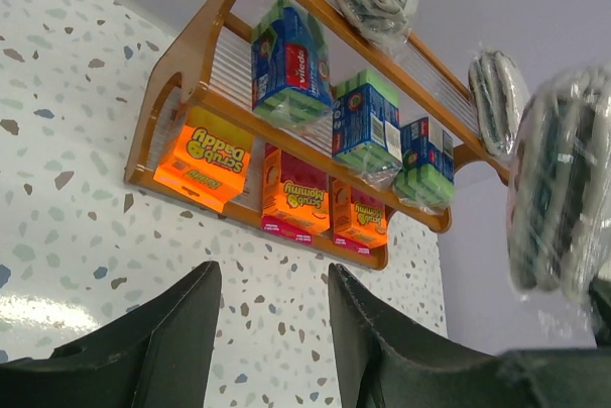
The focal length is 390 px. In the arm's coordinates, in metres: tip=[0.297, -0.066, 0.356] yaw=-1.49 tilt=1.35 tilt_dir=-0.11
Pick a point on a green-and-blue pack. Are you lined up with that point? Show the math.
Green-and-blue pack: at (291, 91)
Where the gripper would land if lowered vertically: (52, 340)
Error right in the picture ≈ 0.122 m
Error up in the picture ≈ 0.239 m
Picture right, in the arm's axes = (cos(yaw), sin(yaw)) = (cos(-1.49), sin(-1.49)) = (0.081, -0.997)
Picture up, in the arm's axes = (-sin(yaw), cos(yaw)) = (0.997, 0.081)
Move = error right · picture right + error up · picture up = 0.122 · (0.081, -0.997) + 0.239 · (0.997, 0.081) = (0.248, -0.102) m
New position = tip + move = (0.297, -0.066) + (0.248, -0.102) = (0.545, -0.168) m
Distance to move = √(0.248² + (-0.102)²) = 0.268 m
Lined up (within 0.02 m)? 0.268 ≥ 0.02, so no
